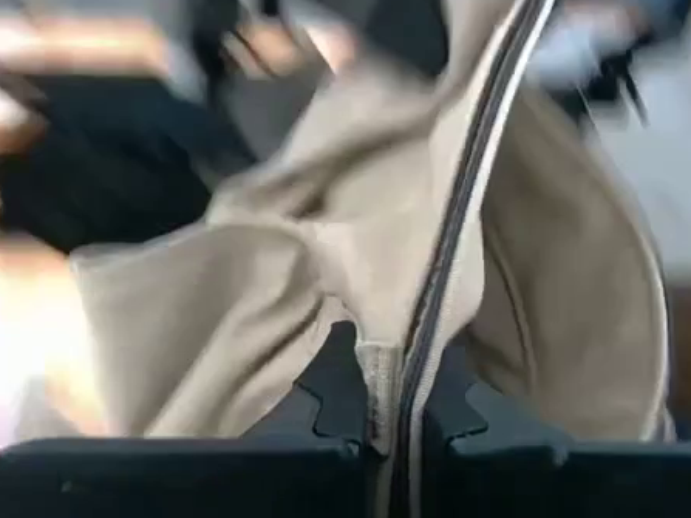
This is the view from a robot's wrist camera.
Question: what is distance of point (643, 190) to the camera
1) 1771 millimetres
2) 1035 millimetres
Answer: 1)

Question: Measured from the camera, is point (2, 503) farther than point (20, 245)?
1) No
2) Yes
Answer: 1)

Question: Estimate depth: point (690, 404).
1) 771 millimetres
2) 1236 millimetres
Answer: 1)

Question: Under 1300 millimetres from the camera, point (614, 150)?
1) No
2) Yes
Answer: 1)

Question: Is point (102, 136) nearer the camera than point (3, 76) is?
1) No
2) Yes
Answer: 2)

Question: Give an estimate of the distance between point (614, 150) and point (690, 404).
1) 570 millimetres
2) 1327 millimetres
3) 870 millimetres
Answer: 2)

